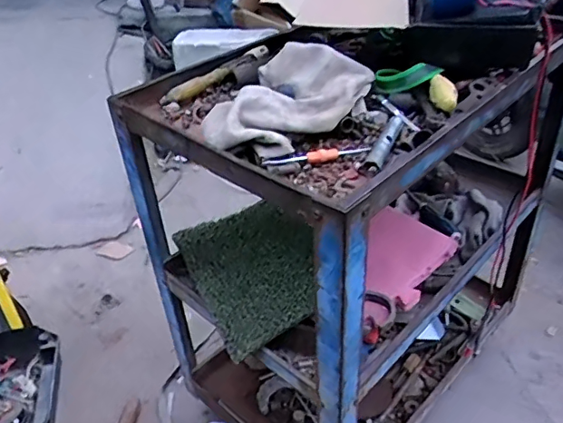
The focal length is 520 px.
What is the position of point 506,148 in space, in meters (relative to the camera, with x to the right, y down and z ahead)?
(0.836, -0.234, 1.937)

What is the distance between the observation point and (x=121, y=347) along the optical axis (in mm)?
1246

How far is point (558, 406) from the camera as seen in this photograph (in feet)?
3.537

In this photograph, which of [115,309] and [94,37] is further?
[94,37]

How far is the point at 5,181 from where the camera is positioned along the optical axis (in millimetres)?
1499

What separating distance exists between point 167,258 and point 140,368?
0.487m

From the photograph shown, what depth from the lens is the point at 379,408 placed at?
1052 millimetres

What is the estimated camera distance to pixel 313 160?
581 mm

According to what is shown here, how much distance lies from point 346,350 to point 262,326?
0.546 feet

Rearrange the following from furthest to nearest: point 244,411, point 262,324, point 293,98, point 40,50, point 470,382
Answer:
point 40,50
point 470,382
point 244,411
point 262,324
point 293,98

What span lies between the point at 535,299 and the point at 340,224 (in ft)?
3.553

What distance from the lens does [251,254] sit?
0.848 metres

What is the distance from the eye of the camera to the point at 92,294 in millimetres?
1355

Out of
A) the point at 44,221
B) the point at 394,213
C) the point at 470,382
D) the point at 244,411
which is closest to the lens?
the point at 394,213

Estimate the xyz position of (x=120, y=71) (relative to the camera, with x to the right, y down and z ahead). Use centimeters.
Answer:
(-60.1, -52.1, 194.0)

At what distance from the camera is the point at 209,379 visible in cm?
102.0

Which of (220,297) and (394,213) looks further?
(394,213)

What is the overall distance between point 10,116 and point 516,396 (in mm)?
1873

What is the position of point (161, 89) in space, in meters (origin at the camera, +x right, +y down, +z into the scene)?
(-0.161, -0.164, 0.703)

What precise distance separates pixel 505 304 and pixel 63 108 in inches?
64.91

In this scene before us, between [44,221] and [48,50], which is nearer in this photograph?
[44,221]

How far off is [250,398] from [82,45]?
153.3 centimetres

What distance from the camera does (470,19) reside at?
0.660m
